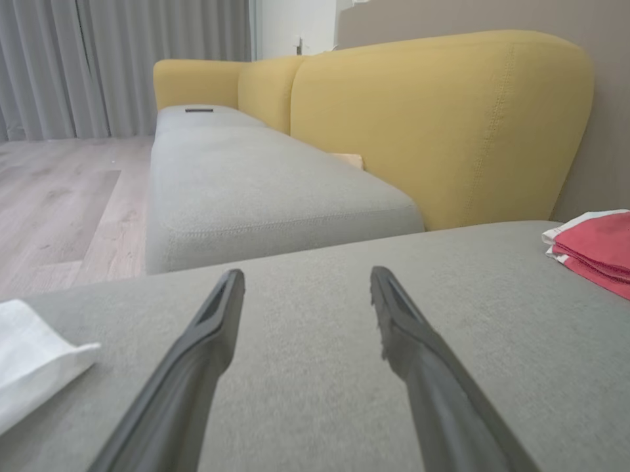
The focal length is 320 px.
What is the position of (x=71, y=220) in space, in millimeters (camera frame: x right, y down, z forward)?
(-1053, -68, 1331)

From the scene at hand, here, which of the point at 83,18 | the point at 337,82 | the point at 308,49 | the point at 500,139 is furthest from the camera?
the point at 83,18

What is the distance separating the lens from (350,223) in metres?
0.628

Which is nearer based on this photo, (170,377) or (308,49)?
(170,377)

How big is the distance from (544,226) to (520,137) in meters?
0.200

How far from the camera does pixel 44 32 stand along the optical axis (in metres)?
2.640

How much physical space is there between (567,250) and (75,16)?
3.861 metres

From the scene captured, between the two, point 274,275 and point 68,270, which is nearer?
point 274,275

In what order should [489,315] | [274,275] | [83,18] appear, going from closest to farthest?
[489,315] → [274,275] → [83,18]

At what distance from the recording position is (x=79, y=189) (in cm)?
169.3

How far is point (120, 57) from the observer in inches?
116.40

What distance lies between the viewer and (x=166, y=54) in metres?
3.102

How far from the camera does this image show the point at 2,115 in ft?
9.059

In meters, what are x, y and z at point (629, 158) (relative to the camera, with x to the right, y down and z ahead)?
(0.642, -0.158, 0.651)

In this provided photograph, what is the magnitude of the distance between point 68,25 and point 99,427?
3.801m

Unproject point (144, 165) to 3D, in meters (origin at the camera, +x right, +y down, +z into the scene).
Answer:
(-1.193, -0.494, 2.205)

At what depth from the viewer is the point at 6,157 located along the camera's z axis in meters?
2.296

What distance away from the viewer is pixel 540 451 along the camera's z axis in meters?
0.171

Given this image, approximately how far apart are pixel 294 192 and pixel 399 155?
0.344 metres

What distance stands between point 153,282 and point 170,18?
361.7 cm

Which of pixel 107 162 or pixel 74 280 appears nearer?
pixel 74 280

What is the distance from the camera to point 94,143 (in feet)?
9.443

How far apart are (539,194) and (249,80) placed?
2025mm
